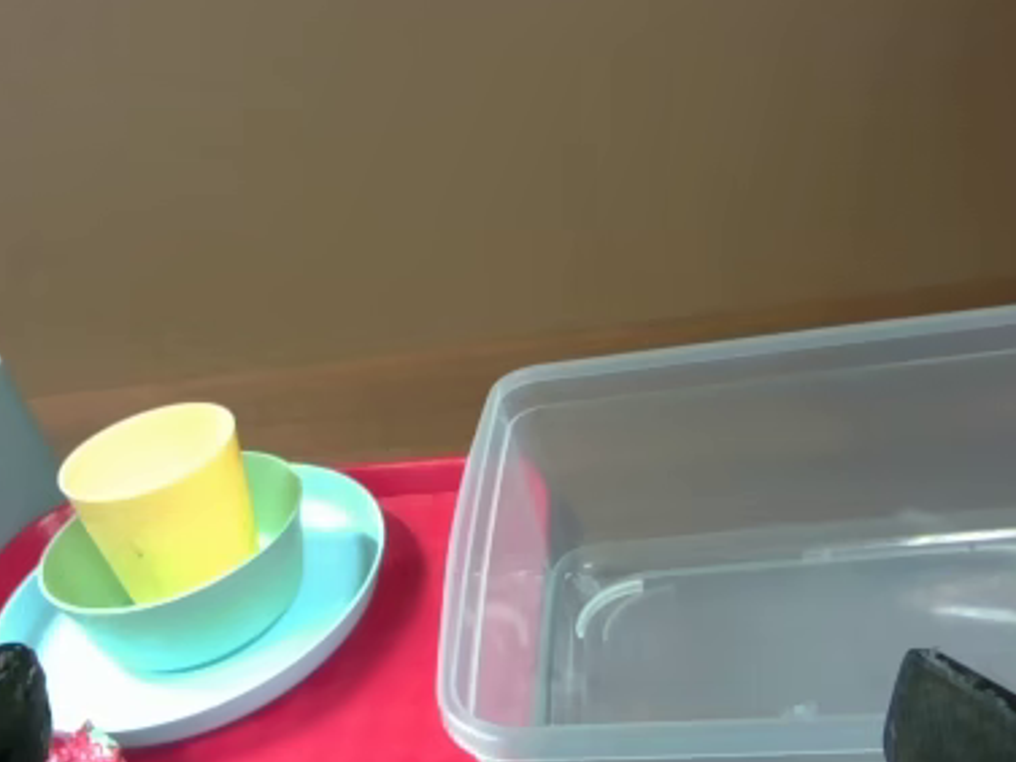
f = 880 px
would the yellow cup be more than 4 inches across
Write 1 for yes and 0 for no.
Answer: 0
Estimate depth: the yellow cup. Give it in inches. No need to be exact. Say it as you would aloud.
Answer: Fourteen inches
